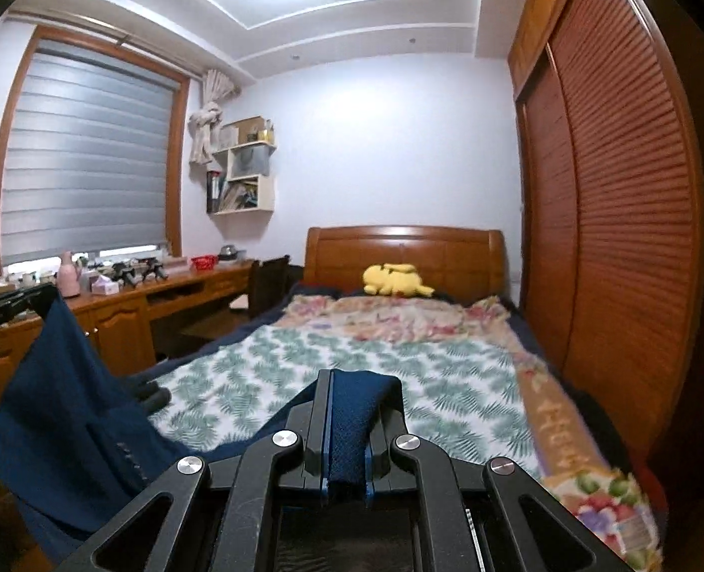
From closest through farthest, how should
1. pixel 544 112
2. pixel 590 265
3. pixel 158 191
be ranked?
1. pixel 590 265
2. pixel 544 112
3. pixel 158 191

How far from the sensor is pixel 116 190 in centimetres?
155.1

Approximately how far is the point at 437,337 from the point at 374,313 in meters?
0.522

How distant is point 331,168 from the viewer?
2318 mm

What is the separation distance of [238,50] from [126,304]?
2120 millimetres

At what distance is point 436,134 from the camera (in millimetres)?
2070

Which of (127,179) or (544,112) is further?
(127,179)

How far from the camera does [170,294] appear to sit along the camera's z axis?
5.459 ft

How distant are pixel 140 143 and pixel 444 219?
2307 mm

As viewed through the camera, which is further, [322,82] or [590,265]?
[322,82]

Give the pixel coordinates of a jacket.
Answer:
[352, 418]

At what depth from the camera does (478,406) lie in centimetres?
76.8

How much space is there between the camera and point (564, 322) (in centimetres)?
106.7

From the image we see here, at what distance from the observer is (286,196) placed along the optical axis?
2450mm

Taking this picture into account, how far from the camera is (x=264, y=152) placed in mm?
2278

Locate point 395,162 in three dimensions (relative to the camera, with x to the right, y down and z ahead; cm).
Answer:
(33.1, -92.9, 218.6)

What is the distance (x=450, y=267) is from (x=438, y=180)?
64.9 cm

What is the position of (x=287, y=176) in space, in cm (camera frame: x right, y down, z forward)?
(-52.6, -91.3, 241.6)
